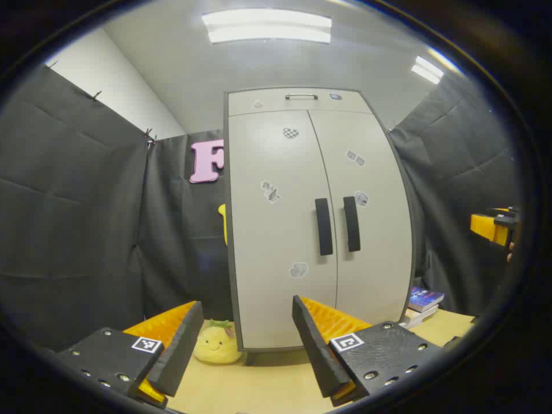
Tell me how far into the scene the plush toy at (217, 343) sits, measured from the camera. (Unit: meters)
0.470 m, roughly.
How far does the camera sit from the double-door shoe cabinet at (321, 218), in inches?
The double-door shoe cabinet at (321, 218) sits about 17.1 in away.
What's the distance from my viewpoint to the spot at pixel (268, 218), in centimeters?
That's 47.1 cm.
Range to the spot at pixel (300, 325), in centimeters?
Around 11.3 cm.
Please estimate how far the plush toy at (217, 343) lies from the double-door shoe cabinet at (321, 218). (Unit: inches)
~24.1 in
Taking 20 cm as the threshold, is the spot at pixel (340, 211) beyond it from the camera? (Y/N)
Y
